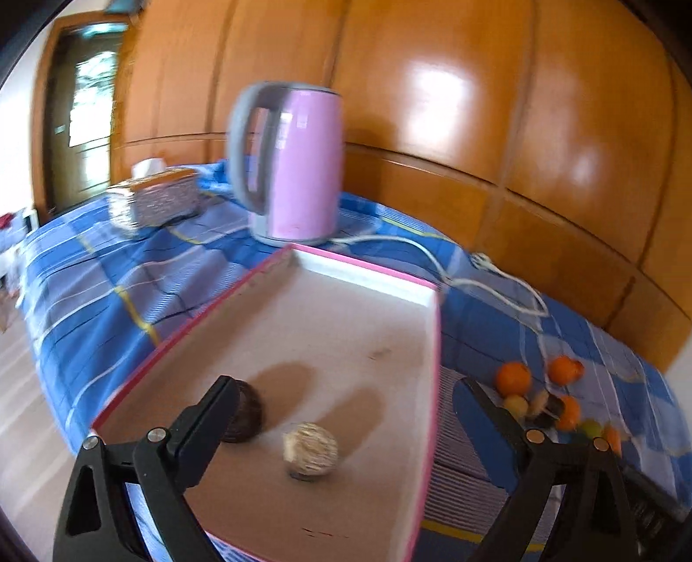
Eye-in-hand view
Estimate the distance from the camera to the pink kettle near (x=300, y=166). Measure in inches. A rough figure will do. Roughly 13in.
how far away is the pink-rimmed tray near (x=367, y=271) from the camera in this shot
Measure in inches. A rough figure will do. Roughly 13in.
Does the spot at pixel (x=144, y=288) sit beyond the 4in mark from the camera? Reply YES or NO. YES.
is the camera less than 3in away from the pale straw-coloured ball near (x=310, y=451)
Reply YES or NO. NO.
